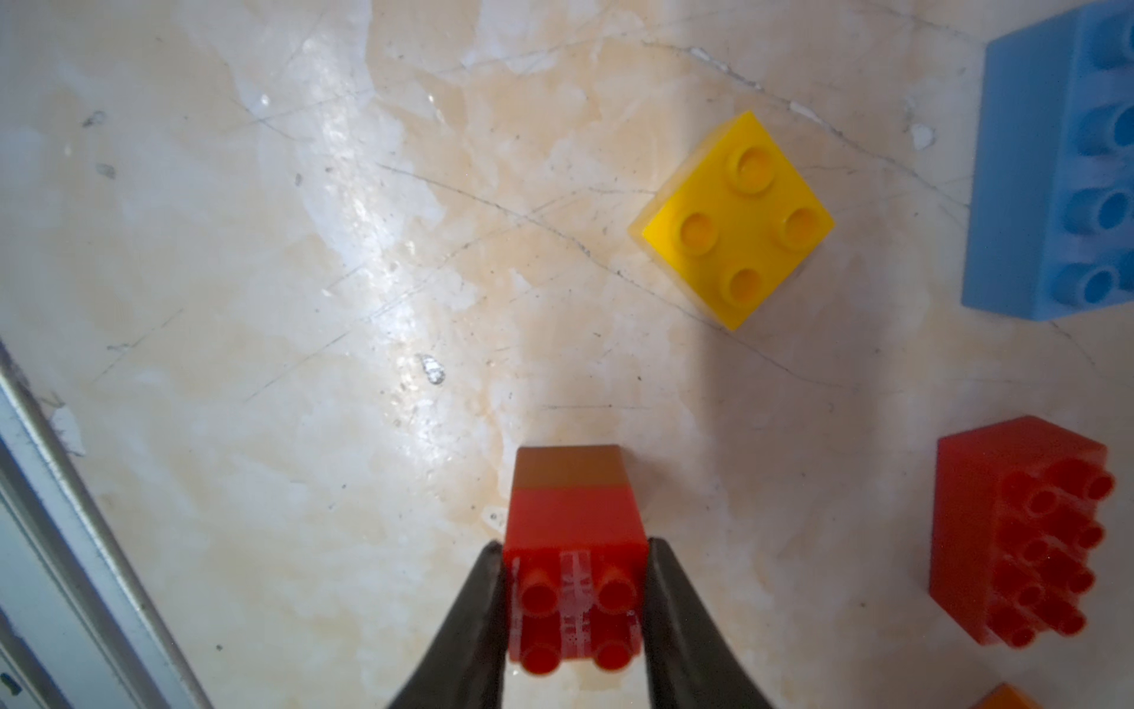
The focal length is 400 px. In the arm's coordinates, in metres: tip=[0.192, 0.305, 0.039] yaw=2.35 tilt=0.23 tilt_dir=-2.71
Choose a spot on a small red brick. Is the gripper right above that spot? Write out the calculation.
Small red brick: at (574, 516)
Going straight down, the gripper lands at: (573, 575)
Gap right in the picture ≈ 0.000 m
Gap up in the picture ≈ 0.017 m
Picture right, in the arm's axes = (cos(yaw), sin(yaw)) = (cos(2.35), sin(2.35)) = (-0.703, 0.711)
Picture up, in the arm's axes = (-sin(yaw), cos(yaw)) = (-0.711, -0.703)
Move = gap right × picture right + gap up × picture up = 0.000 × (-0.703, 0.711) + 0.017 × (-0.711, -0.703) = (-0.012, -0.012) m
Target = tip + move = (0.192, 0.305) + (-0.012, -0.012) = (0.180, 0.293) m
Distance to move = √((-0.012)² + (-0.012)²) = 0.017 m
Lined up (within 0.02 m)? 0.017 < 0.02, so yes
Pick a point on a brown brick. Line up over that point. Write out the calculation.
Brown brick: at (568, 464)
Going straight down, the gripper lands at: (573, 575)
Gap right in the picture ≈ 0.001 m
Gap up in the picture ≈ 0.016 m
Picture right, in the arm's axes = (cos(yaw), sin(yaw)) = (cos(2.35), sin(2.35)) = (-0.703, 0.711)
Picture up, in the arm's axes = (-sin(yaw), cos(yaw)) = (-0.711, -0.703)
Move = gap right × picture right + gap up × picture up = 0.001 × (-0.703, 0.711) + 0.016 × (-0.711, -0.703) = (-0.012, -0.011) m
Target = tip + move = (0.192, 0.305) + (-0.012, -0.011) = (0.180, 0.294) m
Distance to move = √((-0.012)² + (-0.011)²) = 0.016 m
Lined up before the move (within 0.02 m)? 0.016 < 0.02, so yes
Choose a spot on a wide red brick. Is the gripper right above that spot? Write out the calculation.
Wide red brick: at (1017, 535)
Going straight down, the gripper lands at: (573, 575)
Gap right in the picture ≈ 0.137 m
Gap up in the picture ≈ -0.007 m (measured parallel to the ground, though from here the point appears above the landing spot)
Picture right, in the arm's axes = (cos(yaw), sin(yaw)) = (cos(2.35), sin(2.35)) = (-0.703, 0.711)
Picture up, in the arm's axes = (-sin(yaw), cos(yaw)) = (-0.711, -0.703)
Move = gap right × picture right + gap up × picture up = 0.137 × (-0.703, 0.711) + (-0.007) × (-0.711, -0.703) = (-0.091, 0.102) m
Target = tip + move = (0.192, 0.305) + (-0.091, 0.102) = (0.101, 0.407) m
Distance to move = √((-0.091)² + 0.102²) = 0.137 m
Lined up (within 0.02 m)? 0.137 ≥ 0.02, so no
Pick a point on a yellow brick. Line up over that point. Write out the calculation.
Yellow brick: at (740, 220)
Going straight down, the gripper lands at: (573, 575)
Gap right in the picture ≈ 0.037 m
Gap up in the picture ≈ 0.077 m
Picture right, in the arm's axes = (cos(yaw), sin(yaw)) = (cos(2.35), sin(2.35)) = (-0.703, 0.711)
Picture up, in the arm's axes = (-sin(yaw), cos(yaw)) = (-0.711, -0.703)
Move = gap right × picture right + gap up × picture up = 0.037 × (-0.703, 0.711) + 0.077 × (-0.711, -0.703) = (-0.081, -0.028) m
Target = tip + move = (0.192, 0.305) + (-0.081, -0.028) = (0.111, 0.277) m
Distance to move = √((-0.081)² + (-0.028)²) = 0.086 m
Lined up before the move (within 0.02 m)? 0.086 ≥ 0.02, so no
